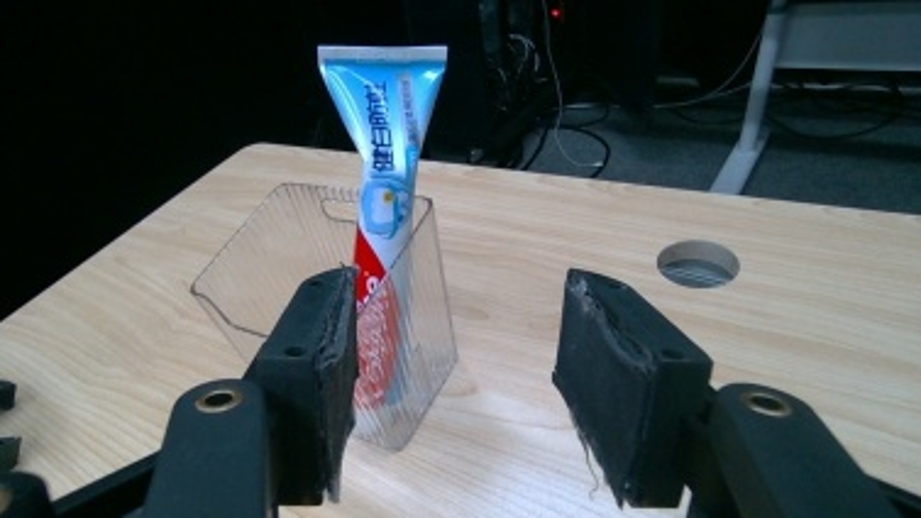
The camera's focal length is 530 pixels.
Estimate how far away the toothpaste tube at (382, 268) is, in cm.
24.9
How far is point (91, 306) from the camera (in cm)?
48.5
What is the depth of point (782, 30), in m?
1.270
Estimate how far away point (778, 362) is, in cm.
28.8
